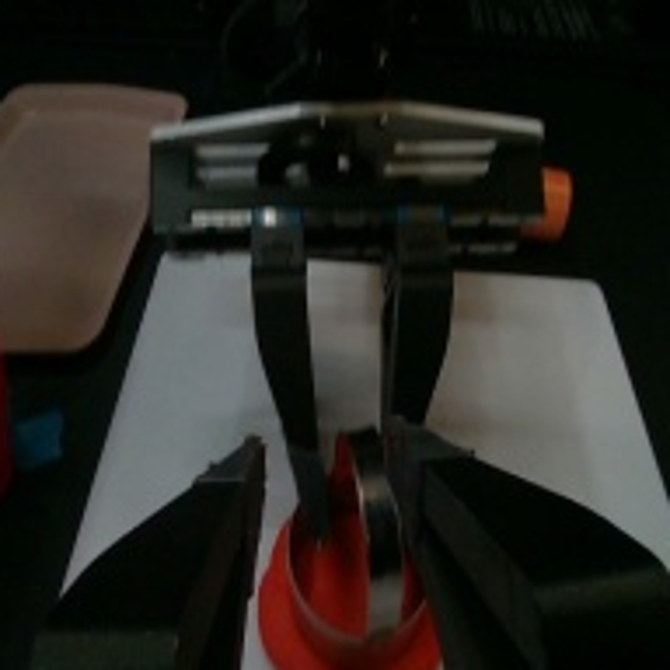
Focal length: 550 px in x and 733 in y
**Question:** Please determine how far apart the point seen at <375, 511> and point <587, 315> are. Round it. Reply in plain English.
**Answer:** Approximately 20 centimetres.

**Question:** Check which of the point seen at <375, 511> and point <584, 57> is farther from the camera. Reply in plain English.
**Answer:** Point <584, 57>, I'd say.

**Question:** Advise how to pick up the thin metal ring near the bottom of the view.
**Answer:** Pinch its thin wall gently.

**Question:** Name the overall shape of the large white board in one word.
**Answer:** Rectangular

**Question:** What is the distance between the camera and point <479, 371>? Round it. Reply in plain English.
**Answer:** Close to 29 centimetres.

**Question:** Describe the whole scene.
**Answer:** In a dimly lit view, black gripper fingers reach down toward a thin metal ring and a bright red object. A white board lies beneath them on a dark surface. A pinkish board or tray sits on the left, and a small blue item lies near the left edge.

